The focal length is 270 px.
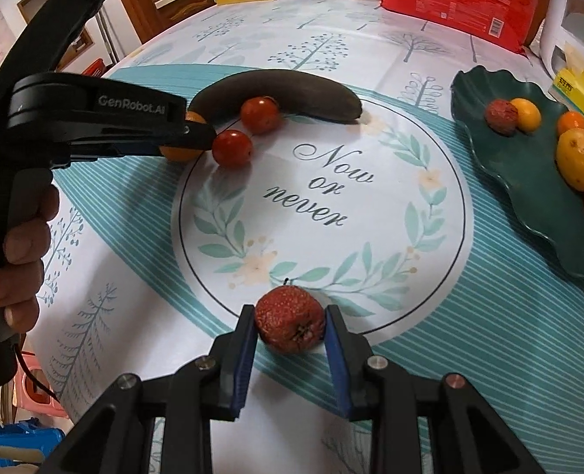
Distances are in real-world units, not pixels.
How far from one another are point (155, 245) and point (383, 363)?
0.151 metres

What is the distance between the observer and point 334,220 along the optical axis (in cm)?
15.0

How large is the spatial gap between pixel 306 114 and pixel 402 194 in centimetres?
10.0

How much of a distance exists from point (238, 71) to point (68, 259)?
0.835ft

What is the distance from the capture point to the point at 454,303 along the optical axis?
0.393 ft

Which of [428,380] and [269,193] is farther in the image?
[269,193]

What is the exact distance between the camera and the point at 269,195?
0.164 metres

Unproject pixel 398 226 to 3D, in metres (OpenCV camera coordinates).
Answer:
(0.061, -0.006, 0.144)

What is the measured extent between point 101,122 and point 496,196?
225mm

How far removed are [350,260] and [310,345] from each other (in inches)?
2.00

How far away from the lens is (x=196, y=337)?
12.9 cm

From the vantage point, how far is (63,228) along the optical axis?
18.4cm

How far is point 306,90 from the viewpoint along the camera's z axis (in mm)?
172

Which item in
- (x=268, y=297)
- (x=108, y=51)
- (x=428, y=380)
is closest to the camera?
(x=428, y=380)

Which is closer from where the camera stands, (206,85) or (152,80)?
(206,85)

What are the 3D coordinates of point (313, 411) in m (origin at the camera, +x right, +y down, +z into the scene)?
(0.010, 0.084, 0.107)

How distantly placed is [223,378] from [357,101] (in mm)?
186

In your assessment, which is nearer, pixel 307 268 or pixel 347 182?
pixel 307 268

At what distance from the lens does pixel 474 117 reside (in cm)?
16.1

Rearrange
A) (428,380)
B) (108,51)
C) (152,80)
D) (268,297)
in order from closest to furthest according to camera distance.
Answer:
(428,380)
(268,297)
(152,80)
(108,51)

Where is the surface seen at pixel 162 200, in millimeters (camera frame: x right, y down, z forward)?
(-94, -27, 175)

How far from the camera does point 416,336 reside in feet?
0.381

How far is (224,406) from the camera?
6.2cm
